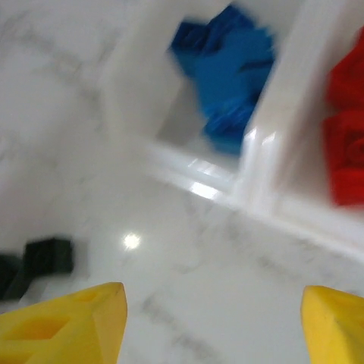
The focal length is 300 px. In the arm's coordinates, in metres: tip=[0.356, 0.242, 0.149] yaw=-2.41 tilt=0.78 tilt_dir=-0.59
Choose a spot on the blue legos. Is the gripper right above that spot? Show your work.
Blue legos: at (231, 72)
Where the gripper would land: (258, 290)
Gap right in the picture ≈ -0.004 m
Gap up in the picture ≈ 0.134 m
Picture right, in the arm's axes = (cos(yaw), sin(yaw)) = (cos(-2.41), sin(-2.41)) = (-0.744, -0.668)
Picture up, in the arm's axes = (-sin(yaw), cos(yaw)) = (0.668, -0.744)
Move = gap right × picture right + gap up × picture up = -0.004 × (-0.744, -0.668) + 0.134 × (0.668, -0.744) = (0.092, -0.097) m
Goal = tip + move = (0.356, 0.242) + (0.092, -0.097) = (0.448, 0.145) m
Distance to move = √(0.092² + (-0.097)²) = 0.134 m
Lined up (within 0.02 m)? 0.134 ≥ 0.02, so no
